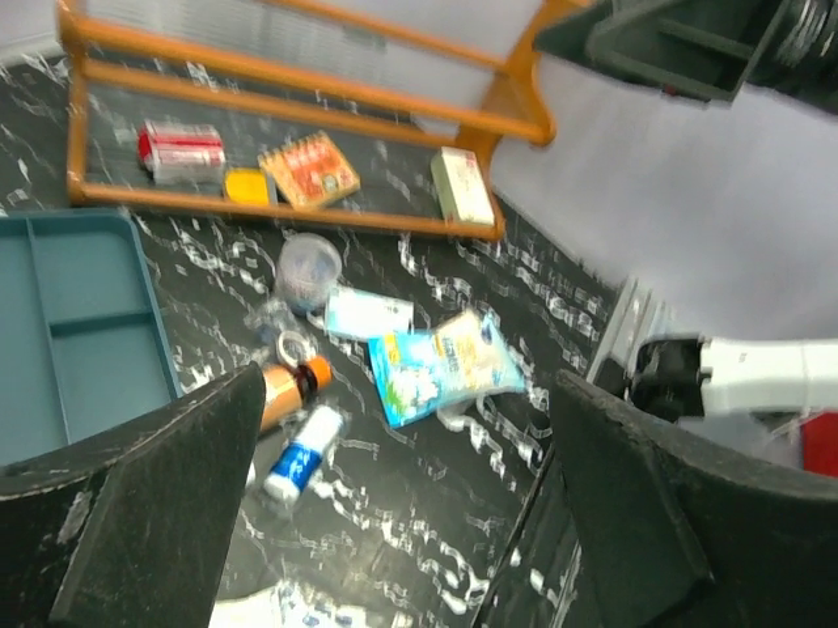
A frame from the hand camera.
(1) Taking the camera as the origin, where is the brown bottle? Express it as x, y, z in inches along x forward, y right, z down.
Solution: [16.9, -3.9, 2.3]
